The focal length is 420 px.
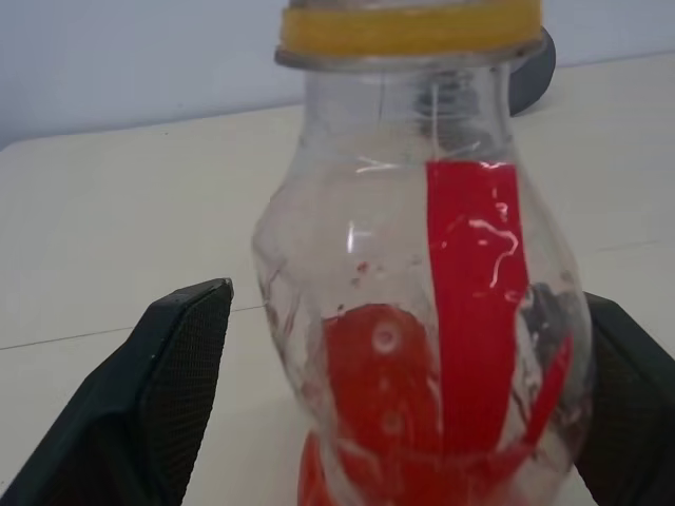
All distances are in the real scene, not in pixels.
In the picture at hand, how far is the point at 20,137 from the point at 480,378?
67.1 cm

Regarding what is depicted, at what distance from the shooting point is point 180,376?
0.069 metres

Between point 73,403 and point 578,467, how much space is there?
88mm

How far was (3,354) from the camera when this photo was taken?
22.5cm

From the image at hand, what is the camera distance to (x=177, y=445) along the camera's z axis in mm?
68

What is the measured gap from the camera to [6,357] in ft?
0.728

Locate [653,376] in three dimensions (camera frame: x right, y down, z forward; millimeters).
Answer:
(48, 19, 62)

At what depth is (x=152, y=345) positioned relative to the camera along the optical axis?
6.6 cm

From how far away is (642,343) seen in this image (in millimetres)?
68

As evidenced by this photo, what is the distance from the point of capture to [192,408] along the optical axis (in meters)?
0.074

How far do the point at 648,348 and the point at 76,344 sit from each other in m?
0.251

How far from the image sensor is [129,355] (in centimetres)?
6.4

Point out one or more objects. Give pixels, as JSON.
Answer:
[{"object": "red drink", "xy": [380, 421]}]

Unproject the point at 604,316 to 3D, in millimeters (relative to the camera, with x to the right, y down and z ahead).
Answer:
(48, 11, 74)
